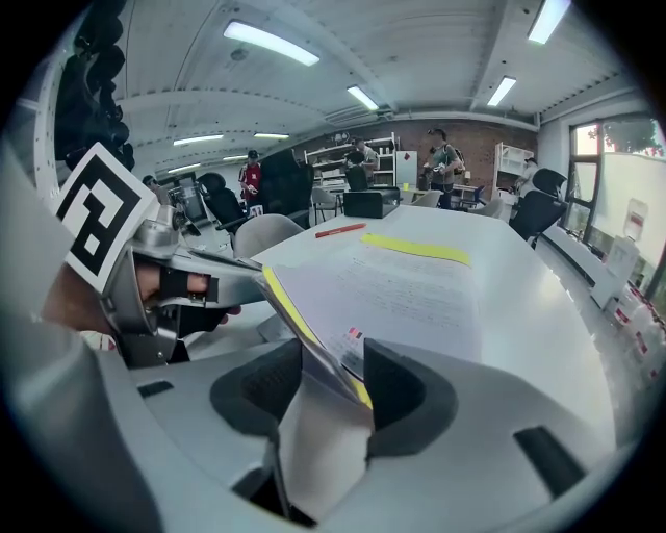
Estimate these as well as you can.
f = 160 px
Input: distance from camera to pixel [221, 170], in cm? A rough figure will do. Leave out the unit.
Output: 451
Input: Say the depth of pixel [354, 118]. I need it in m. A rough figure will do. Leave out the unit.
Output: 3.18
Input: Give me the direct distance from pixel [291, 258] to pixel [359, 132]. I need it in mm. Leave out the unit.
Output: 4991
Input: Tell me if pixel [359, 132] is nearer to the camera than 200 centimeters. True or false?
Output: False
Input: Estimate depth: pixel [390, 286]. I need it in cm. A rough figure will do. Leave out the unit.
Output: 18
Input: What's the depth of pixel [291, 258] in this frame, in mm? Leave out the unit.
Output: 298
